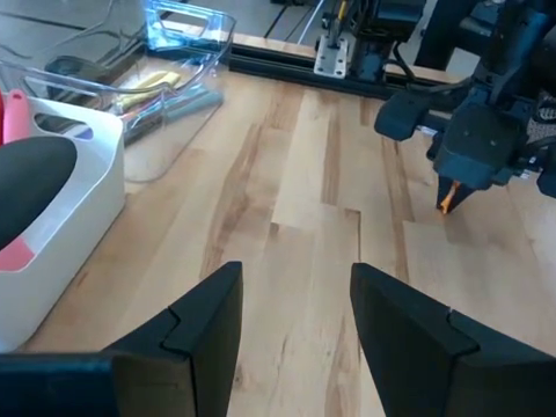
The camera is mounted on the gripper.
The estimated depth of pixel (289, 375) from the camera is 25.5 centimeters.
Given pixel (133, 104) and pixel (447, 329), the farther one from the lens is pixel (133, 104).
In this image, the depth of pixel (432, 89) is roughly 58.2 centimeters.
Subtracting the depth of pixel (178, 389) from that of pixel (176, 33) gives 48.9 centimeters.
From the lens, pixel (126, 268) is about 30.1 centimeters away.
